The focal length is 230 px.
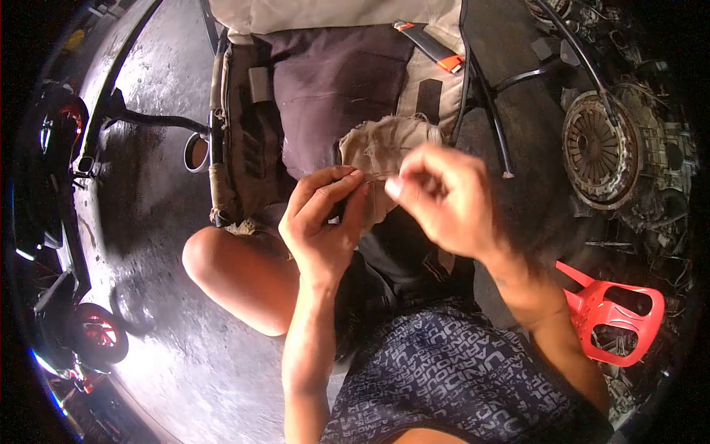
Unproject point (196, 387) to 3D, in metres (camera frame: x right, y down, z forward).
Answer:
(-0.975, 0.954, 0.828)

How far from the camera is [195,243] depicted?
0.844ft

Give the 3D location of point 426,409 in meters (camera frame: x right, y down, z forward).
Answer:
(0.071, 0.191, 0.173)

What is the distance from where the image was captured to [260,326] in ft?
1.00

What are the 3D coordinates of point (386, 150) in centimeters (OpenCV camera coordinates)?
(3.2, -8.9, 25.2)

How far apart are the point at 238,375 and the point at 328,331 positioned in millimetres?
993

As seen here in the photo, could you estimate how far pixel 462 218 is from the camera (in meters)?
0.17

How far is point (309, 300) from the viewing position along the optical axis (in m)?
0.26

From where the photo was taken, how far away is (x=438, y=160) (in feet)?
0.59

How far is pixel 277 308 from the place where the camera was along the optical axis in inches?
11.61

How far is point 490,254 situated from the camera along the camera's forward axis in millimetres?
189

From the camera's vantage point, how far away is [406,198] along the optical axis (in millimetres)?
198

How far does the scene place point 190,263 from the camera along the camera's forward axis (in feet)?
0.82

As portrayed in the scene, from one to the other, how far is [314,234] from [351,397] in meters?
0.22
